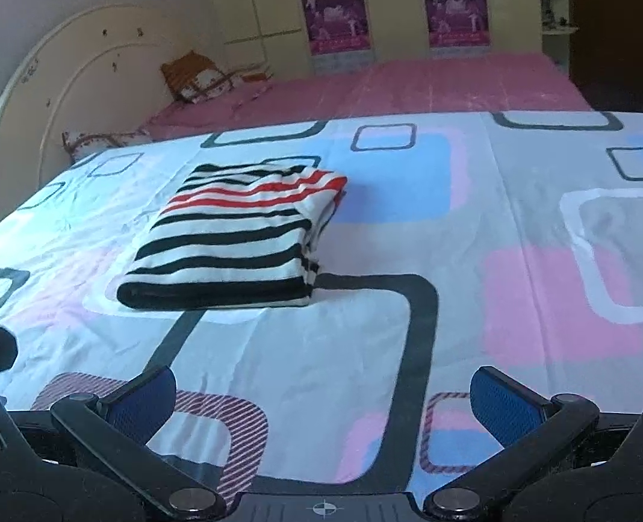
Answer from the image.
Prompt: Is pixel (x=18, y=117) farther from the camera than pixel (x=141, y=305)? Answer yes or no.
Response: Yes

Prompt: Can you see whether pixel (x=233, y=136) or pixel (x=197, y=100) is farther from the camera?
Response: Pixel (x=197, y=100)

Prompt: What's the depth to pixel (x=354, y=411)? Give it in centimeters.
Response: About 31.9 centimetres

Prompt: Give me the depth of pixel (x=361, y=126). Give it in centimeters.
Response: About 77.2 centimetres

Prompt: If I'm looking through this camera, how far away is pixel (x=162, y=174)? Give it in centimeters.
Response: About 75.6 centimetres

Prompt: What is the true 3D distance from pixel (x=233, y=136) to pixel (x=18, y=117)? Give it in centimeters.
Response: About 89.4 centimetres

